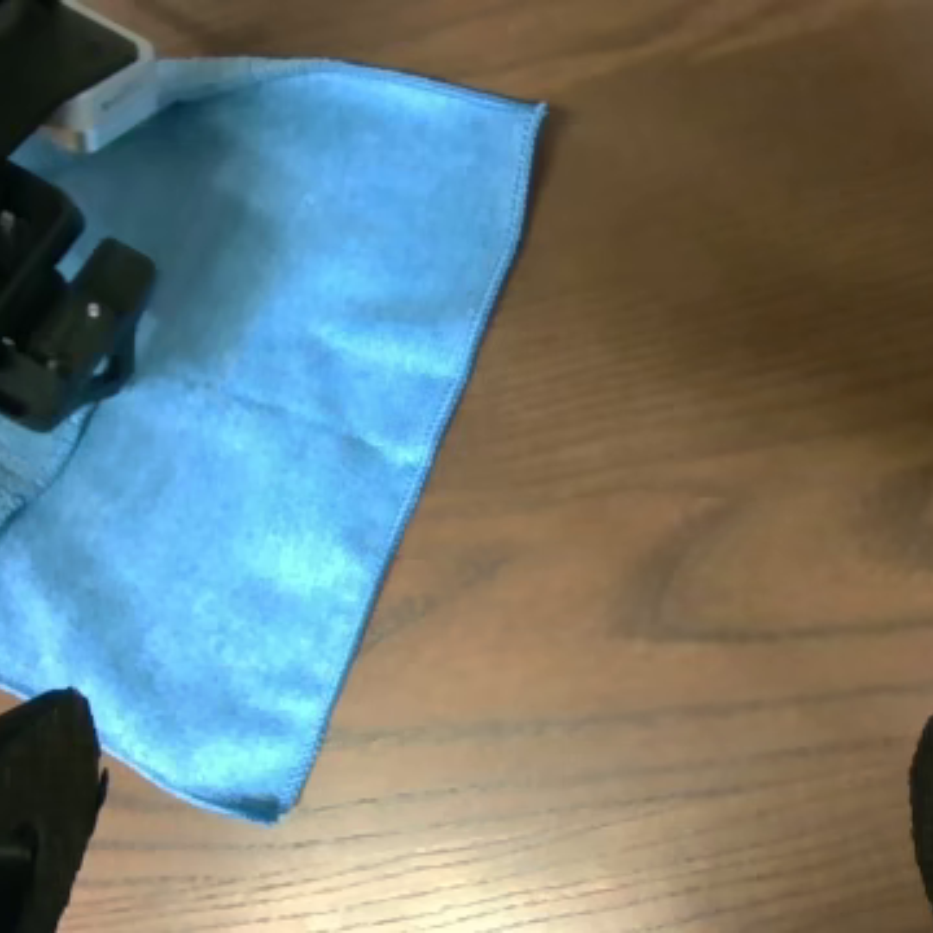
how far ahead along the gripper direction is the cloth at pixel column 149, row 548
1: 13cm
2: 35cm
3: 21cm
3: 21cm

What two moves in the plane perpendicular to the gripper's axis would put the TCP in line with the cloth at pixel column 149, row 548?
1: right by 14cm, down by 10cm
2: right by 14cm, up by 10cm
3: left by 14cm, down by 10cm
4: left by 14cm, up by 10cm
3: left by 14cm, down by 10cm

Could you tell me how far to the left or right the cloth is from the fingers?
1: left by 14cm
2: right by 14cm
1: left by 14cm

